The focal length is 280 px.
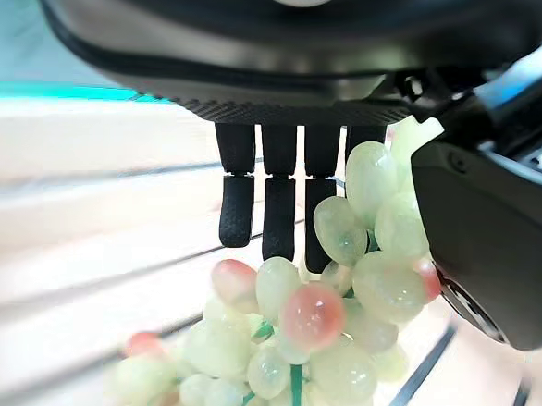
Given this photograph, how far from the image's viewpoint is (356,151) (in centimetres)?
10.6

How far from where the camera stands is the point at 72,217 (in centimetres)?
27.3

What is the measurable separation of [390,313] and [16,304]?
0.856ft

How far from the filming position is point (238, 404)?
0.112 metres

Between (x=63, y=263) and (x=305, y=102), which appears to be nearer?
(x=305, y=102)

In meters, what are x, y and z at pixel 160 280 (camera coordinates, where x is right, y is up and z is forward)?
(-0.095, -0.068, 0.253)

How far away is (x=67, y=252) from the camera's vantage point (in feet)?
0.875

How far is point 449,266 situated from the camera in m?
0.077

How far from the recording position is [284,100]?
61mm

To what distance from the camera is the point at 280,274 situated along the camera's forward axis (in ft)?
0.310

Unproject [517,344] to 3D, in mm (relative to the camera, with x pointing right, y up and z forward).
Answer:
(65, -38, 69)

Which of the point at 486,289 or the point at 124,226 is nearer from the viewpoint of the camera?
the point at 486,289

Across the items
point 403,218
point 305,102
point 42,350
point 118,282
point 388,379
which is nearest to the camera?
point 305,102

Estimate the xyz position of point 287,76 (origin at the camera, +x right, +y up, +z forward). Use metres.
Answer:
(0.003, 0.023, 0.053)

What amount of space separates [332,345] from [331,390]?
0.015 metres

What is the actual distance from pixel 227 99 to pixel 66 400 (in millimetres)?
202

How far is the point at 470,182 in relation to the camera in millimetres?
57

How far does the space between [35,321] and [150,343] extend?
100mm

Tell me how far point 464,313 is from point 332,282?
0.141 ft

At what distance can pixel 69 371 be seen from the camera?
0.599 ft

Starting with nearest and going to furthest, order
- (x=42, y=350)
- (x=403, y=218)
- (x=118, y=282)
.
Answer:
1. (x=403, y=218)
2. (x=42, y=350)
3. (x=118, y=282)

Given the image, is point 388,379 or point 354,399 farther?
point 388,379

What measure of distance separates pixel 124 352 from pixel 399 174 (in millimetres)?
207
